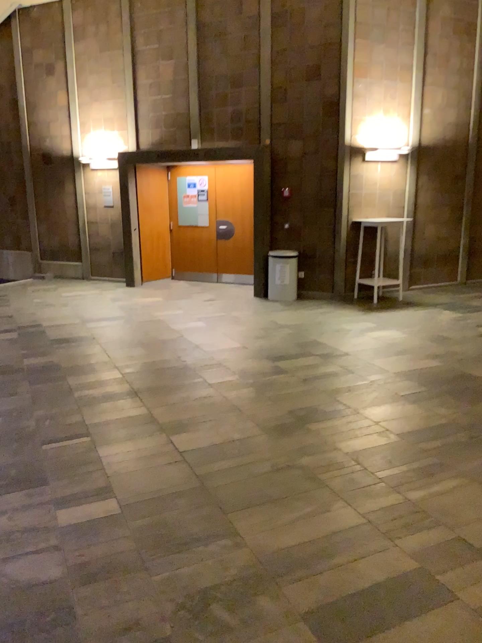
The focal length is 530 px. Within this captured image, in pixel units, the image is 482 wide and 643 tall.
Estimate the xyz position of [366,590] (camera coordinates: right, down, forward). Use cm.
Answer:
(50, 109, 211)

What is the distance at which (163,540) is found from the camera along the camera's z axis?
2.43 meters

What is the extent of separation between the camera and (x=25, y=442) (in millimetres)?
3420

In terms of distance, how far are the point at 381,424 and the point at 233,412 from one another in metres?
1.04

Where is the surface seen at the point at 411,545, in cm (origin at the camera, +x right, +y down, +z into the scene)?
(76, 103, 238)

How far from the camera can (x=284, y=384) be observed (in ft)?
14.5

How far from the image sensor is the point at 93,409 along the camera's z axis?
393 centimetres

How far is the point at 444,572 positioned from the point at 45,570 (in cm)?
166

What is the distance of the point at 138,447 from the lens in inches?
131

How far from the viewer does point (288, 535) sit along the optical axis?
2.46 m

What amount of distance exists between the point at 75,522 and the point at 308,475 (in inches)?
49.5

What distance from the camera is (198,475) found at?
3008 millimetres

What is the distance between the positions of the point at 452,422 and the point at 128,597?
250cm

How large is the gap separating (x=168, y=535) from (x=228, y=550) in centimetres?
30

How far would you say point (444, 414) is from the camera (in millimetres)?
3789

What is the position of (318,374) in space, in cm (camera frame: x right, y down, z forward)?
(68, 52, 463)

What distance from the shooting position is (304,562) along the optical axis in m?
2.27
